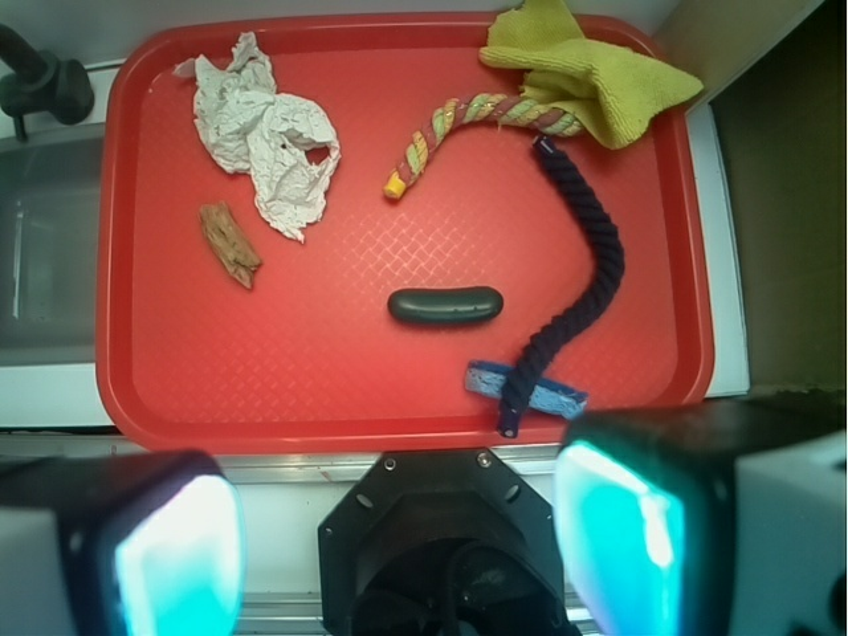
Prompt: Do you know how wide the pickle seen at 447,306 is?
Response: 2.3 centimetres

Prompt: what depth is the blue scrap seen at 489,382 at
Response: 27.8 centimetres

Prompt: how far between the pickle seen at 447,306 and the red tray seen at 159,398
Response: 20.3 centimetres

